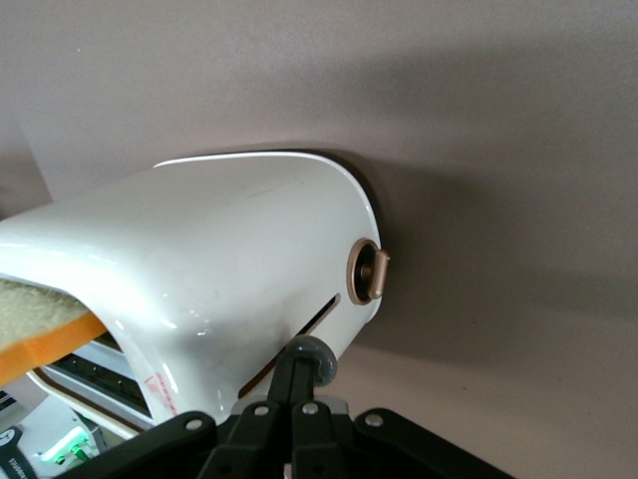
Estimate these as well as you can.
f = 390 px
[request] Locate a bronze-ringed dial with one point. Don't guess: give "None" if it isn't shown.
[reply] <367, 271>
